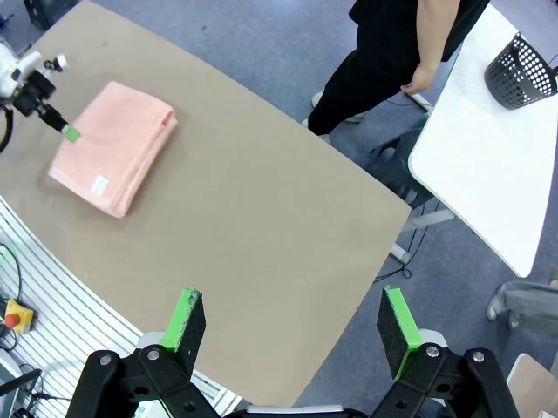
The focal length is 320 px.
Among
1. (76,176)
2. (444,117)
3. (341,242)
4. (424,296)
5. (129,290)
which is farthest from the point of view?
(424,296)

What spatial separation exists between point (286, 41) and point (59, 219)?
171.9cm

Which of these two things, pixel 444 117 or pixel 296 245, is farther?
pixel 444 117

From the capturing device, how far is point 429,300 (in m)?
1.679

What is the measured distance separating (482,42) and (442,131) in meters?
0.608

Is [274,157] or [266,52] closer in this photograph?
[274,157]

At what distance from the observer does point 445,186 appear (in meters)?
0.795

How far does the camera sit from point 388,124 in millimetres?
1818

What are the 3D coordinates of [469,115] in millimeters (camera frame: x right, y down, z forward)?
(620, -322, 867)

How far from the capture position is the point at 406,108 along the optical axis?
73.91 inches

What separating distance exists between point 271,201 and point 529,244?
89.3cm

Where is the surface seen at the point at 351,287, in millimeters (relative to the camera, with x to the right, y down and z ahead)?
(164, 170, 693)

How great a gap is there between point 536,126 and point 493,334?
4.872 ft

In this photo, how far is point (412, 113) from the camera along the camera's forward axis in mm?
1880

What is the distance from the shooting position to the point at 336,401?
1.503 meters

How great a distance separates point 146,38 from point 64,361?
93.0 centimetres

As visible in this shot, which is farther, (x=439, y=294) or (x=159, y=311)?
(x=439, y=294)

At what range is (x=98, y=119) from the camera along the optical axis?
592 millimetres

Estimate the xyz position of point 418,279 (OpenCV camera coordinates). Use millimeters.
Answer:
(803, 382, 1689)

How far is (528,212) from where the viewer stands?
33.62 inches

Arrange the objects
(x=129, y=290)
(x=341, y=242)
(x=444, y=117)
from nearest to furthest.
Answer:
1. (x=129, y=290)
2. (x=341, y=242)
3. (x=444, y=117)

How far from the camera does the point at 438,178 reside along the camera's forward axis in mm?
796

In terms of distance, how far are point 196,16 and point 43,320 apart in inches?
75.36
